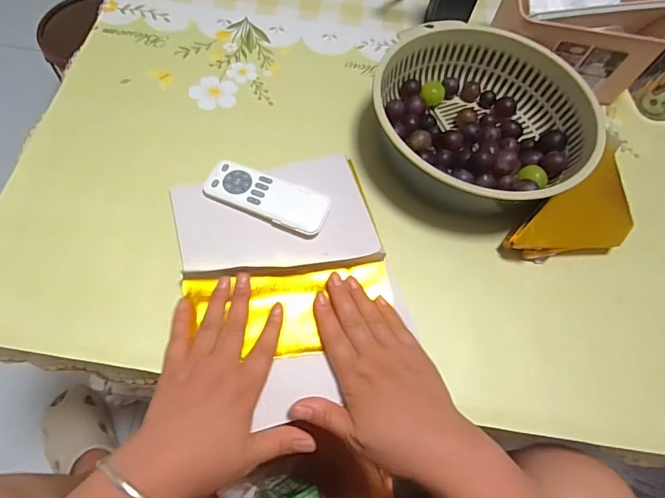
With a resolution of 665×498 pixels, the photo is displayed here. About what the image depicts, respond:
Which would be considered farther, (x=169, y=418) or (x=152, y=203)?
(x=152, y=203)

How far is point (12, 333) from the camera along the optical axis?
0.37 metres

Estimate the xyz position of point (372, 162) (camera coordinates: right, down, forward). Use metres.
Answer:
(0.044, -0.098, 0.504)

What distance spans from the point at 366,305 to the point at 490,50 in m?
0.34

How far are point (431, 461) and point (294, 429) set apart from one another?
0.340ft

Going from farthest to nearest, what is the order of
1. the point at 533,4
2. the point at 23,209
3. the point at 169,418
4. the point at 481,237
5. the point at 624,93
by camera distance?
the point at 624,93
the point at 533,4
the point at 481,237
the point at 23,209
the point at 169,418

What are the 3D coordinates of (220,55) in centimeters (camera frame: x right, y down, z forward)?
(-14.3, -24.7, 54.9)

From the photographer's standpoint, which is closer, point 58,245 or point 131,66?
point 58,245

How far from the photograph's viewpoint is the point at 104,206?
1.418 feet

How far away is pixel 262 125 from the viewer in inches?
20.09

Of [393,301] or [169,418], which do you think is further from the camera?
[393,301]

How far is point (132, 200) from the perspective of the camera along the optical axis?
0.44m

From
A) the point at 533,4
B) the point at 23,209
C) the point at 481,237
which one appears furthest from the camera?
the point at 533,4

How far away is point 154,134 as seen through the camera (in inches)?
18.87

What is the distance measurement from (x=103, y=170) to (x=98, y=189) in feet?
0.07

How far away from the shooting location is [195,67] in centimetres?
53.5

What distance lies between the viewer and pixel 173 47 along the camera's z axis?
0.55 meters

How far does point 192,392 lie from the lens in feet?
1.14

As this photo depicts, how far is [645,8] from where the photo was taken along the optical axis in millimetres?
509

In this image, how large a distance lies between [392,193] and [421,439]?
248 mm

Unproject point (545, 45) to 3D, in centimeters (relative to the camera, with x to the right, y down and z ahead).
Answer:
(23.7, -22.9, 50.9)

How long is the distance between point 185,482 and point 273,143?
33.7cm

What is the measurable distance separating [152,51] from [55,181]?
0.22 m
